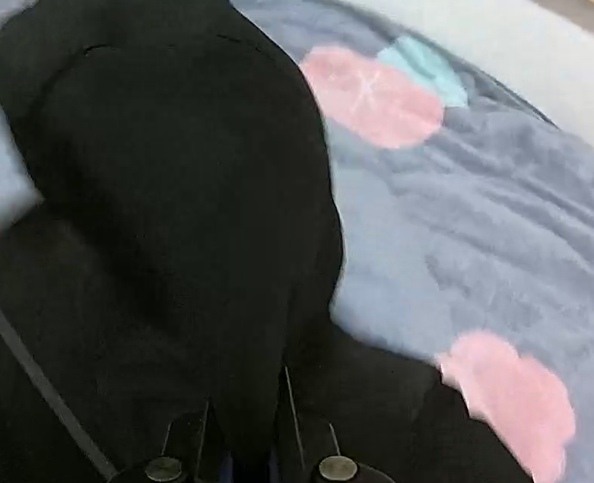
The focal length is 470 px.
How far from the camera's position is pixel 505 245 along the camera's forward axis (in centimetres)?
47.9

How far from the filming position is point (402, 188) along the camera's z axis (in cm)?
52.3

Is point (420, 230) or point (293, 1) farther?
point (293, 1)

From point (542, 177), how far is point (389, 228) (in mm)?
246

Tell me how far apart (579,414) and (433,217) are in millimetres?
257

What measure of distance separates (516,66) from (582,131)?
0.145 metres

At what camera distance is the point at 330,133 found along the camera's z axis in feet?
1.851

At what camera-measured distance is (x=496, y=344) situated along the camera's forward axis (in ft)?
1.315

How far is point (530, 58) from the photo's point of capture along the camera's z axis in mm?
620

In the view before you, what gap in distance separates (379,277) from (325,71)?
0.349 metres

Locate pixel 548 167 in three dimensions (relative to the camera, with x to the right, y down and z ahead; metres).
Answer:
(0.335, -0.099, 0.555)

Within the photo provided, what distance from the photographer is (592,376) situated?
1.260 feet

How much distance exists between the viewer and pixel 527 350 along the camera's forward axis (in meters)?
0.399

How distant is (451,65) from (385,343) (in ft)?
1.634

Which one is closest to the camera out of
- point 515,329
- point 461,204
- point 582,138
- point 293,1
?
point 515,329

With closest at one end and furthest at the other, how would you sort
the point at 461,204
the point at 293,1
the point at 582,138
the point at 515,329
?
1. the point at 515,329
2. the point at 461,204
3. the point at 582,138
4. the point at 293,1

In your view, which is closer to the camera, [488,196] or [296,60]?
[488,196]

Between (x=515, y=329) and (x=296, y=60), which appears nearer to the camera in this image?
(x=515, y=329)

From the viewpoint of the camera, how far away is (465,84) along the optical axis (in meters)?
0.662

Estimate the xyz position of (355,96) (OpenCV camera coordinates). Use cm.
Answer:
(8.1, -19.5, 61.4)

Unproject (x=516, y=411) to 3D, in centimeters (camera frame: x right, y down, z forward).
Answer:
(19.2, 14.2, 35.5)

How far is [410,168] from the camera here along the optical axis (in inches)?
21.40

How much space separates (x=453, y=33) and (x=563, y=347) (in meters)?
0.506
